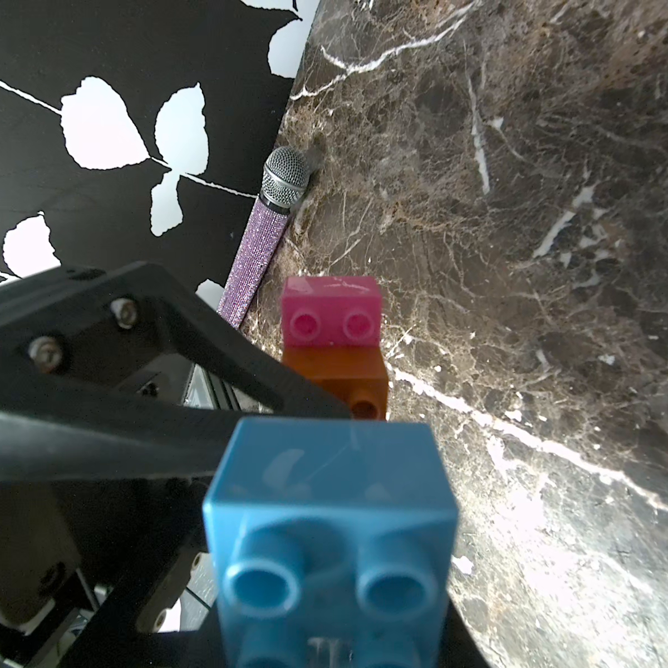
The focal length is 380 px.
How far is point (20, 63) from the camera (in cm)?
41.2
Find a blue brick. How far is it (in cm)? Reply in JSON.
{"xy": [329, 497], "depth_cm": 4.8}
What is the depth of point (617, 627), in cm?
15.8
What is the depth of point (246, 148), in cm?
54.7
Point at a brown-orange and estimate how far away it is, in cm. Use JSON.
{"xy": [342, 371], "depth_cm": 10.7}
